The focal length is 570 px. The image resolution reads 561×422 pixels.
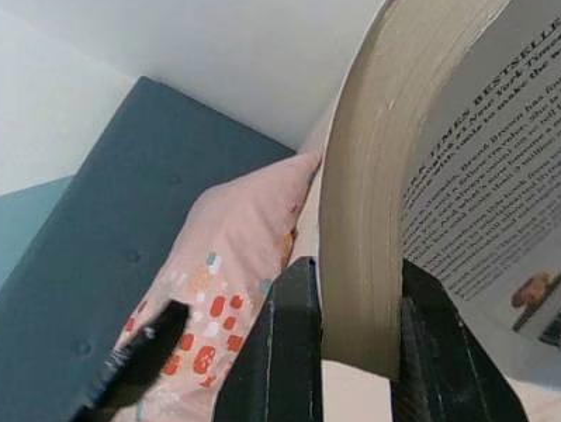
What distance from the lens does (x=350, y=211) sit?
3.35 inches

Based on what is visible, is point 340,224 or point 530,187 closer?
point 340,224

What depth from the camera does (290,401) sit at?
69mm

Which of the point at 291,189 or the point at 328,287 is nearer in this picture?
the point at 328,287

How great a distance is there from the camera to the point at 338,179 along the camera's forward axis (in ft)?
0.276

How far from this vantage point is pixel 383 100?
3.13 inches

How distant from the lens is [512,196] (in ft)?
0.472

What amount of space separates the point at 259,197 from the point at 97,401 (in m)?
0.816

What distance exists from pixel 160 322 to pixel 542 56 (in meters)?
0.200

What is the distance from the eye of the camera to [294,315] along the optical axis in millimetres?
80

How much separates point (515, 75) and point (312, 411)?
75 millimetres

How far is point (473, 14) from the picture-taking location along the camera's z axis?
3.01 inches

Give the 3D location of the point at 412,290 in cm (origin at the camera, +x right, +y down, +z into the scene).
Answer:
(2.0, 1.2, 8.6)

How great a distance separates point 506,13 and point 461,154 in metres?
0.035

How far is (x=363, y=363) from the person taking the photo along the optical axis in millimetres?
87

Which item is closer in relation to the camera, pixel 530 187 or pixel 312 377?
pixel 312 377

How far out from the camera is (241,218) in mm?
1047

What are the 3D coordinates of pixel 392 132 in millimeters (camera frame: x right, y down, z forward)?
(16, -11, 81)

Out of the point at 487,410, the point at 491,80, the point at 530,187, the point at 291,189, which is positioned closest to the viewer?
the point at 487,410

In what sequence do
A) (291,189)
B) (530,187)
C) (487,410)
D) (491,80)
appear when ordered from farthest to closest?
1. (291,189)
2. (530,187)
3. (491,80)
4. (487,410)

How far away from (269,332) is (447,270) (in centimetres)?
8.7

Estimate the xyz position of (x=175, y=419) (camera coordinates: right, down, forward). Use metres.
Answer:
(-0.161, 0.319, 0.877)

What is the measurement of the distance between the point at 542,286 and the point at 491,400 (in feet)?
0.462
